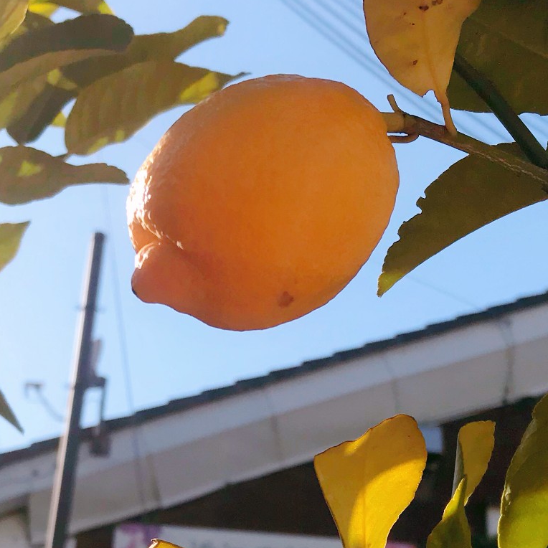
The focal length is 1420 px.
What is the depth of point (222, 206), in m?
0.353
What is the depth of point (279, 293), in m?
0.355
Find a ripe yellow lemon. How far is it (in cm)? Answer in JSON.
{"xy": [262, 202], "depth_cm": 35.0}
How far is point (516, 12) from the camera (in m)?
0.390
